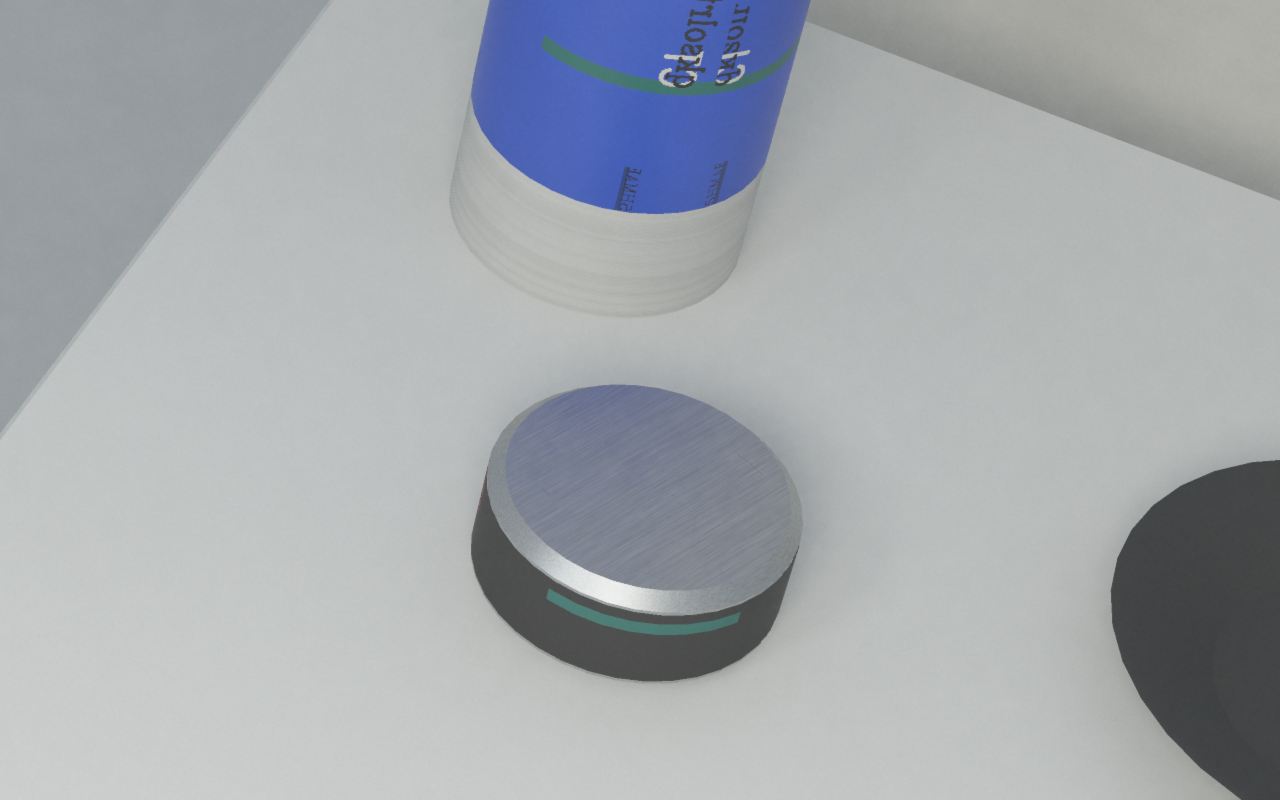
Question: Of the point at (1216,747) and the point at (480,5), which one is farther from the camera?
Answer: point at (480,5)

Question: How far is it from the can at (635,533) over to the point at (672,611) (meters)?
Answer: 0.025

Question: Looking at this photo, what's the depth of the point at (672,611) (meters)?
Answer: 1.039

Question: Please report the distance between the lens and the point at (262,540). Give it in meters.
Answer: 1.074

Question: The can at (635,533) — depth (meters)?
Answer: 1.052

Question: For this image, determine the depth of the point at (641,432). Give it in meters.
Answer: 1.081

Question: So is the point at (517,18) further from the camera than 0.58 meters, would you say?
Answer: Yep

